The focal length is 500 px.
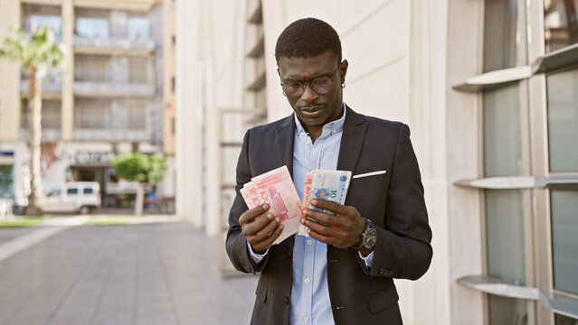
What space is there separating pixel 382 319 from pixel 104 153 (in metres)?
38.6

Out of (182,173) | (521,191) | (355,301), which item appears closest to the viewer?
(355,301)

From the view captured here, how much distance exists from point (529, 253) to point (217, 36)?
47.6ft

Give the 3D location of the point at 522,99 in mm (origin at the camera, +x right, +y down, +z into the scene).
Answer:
(1655, -446, 3545)

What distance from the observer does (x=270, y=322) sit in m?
1.71

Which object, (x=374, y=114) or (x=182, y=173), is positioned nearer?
(x=374, y=114)

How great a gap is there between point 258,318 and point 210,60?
54.5ft

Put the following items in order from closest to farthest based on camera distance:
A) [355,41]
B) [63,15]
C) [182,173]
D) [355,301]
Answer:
[355,301], [355,41], [182,173], [63,15]

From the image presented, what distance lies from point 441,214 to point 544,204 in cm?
85

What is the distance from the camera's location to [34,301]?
7.21 m

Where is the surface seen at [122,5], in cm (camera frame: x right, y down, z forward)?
(-1301, -1227, 3906)

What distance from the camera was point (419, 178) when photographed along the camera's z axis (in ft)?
5.69

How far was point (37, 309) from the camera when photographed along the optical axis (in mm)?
6773

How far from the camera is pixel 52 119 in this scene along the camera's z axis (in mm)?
37406

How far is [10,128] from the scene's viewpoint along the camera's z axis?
3478 centimetres

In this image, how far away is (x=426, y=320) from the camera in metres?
4.22

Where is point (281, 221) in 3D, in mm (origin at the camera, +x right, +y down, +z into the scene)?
(-23, 188, 1583)

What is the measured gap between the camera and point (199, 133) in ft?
70.6

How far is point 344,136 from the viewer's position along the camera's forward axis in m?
1.73

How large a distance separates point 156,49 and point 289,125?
1553 inches

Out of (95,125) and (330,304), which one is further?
(95,125)

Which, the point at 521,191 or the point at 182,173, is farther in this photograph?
the point at 182,173

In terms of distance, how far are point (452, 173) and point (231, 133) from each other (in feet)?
29.7
